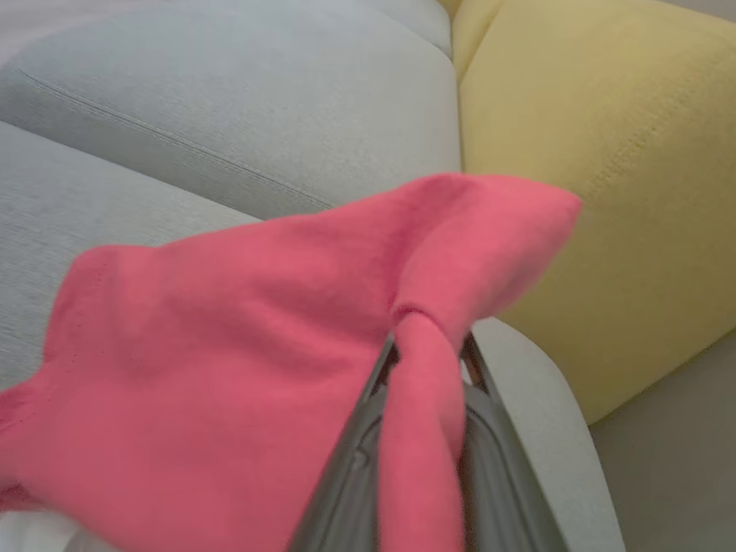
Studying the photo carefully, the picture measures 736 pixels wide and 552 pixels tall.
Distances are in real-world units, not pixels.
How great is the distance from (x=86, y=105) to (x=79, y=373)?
41.2cm

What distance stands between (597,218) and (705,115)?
0.409ft

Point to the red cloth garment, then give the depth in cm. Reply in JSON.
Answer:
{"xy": [223, 342], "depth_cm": 11.9}

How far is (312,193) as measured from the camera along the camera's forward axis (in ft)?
1.574

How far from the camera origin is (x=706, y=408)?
46.4 cm

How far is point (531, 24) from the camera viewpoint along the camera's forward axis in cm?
80.2

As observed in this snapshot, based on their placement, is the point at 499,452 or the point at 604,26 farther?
the point at 604,26

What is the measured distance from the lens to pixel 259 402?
0.341 feet

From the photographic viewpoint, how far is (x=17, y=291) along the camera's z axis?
0.737ft

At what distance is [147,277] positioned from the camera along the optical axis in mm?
148

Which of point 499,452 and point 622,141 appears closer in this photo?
point 499,452

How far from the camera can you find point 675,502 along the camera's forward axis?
456mm

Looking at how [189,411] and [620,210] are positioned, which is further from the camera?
[620,210]

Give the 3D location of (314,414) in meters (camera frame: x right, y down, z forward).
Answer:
(-0.012, 0.032, 0.096)

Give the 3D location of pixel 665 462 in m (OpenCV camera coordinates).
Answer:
(0.402, 0.253, 0.489)

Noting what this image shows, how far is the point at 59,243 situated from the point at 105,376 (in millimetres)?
161

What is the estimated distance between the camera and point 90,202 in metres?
0.298

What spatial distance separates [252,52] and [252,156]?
227 mm
